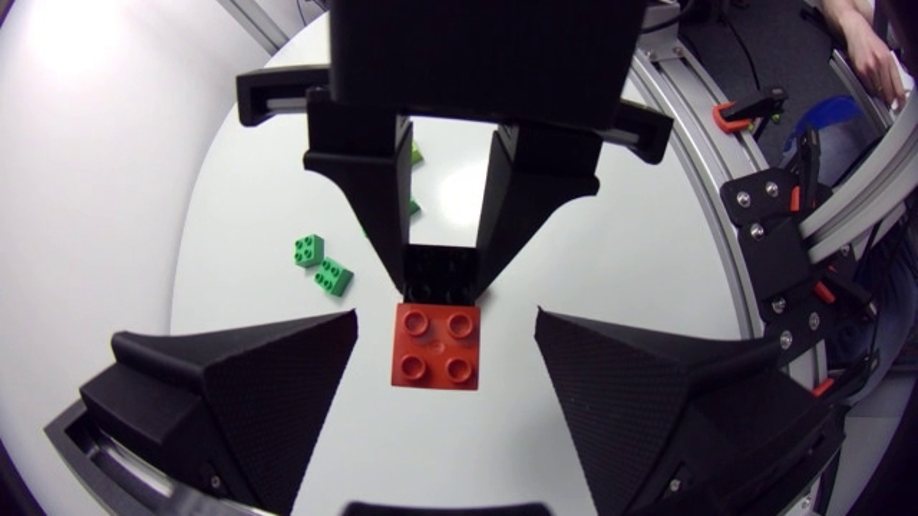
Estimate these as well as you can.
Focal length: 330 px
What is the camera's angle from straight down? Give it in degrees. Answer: 25
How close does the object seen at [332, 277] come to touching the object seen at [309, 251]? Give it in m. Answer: 0.02
